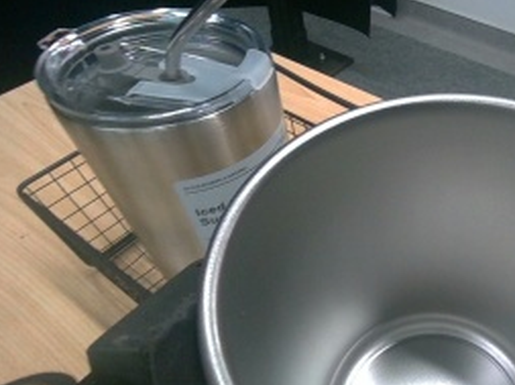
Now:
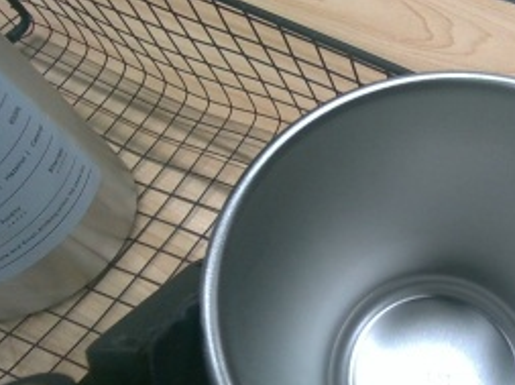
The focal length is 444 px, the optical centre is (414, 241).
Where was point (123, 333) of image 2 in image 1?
on the gripper
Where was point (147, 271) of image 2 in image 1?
hidden
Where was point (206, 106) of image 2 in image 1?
hidden
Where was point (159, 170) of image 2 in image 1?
hidden
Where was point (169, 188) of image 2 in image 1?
hidden
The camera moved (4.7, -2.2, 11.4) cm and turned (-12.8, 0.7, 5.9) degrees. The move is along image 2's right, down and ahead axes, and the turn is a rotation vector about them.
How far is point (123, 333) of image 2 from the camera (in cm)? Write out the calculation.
In image 1: it moves with the camera, so can't triangulate
Estimated depth ≈ 6.0 cm
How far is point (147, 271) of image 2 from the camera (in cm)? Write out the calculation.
In image 1: hidden, so can't triangulate
Estimated depth ≈ 18.3 cm
